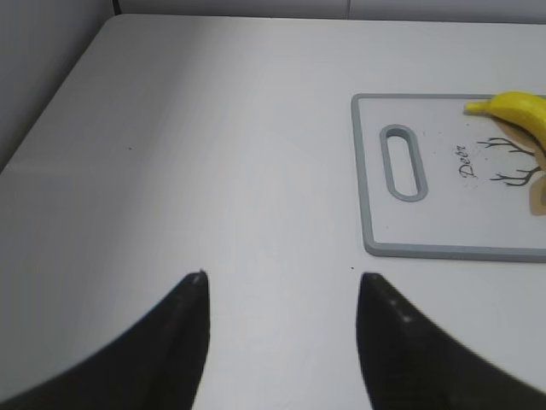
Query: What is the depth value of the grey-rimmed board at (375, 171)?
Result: roughly 44.5 centimeters
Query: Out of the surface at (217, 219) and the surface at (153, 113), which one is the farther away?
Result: the surface at (153, 113)
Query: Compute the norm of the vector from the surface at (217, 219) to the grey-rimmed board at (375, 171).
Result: roughly 17.3 centimeters
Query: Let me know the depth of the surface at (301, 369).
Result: roughly 32.3 centimeters
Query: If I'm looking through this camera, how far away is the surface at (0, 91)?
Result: roughly 47.6 centimeters
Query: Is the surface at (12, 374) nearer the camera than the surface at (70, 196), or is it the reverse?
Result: the surface at (12, 374)
